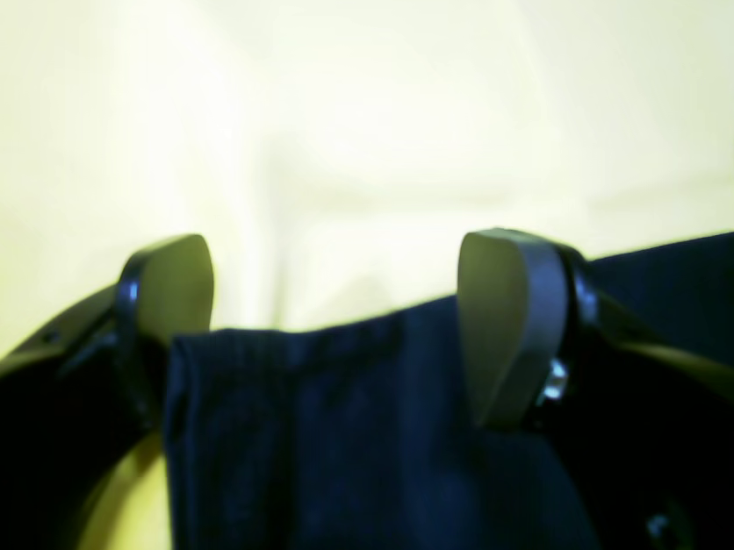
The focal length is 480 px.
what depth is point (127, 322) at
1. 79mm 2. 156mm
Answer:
1
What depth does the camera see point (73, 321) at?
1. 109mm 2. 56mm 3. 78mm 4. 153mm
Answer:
3
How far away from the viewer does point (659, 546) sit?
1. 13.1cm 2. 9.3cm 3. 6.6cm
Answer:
3
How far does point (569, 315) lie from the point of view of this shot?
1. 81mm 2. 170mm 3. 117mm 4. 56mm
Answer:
1
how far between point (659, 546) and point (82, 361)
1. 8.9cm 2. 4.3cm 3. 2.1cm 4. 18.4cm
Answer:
1
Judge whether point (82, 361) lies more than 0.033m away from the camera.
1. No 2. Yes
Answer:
2
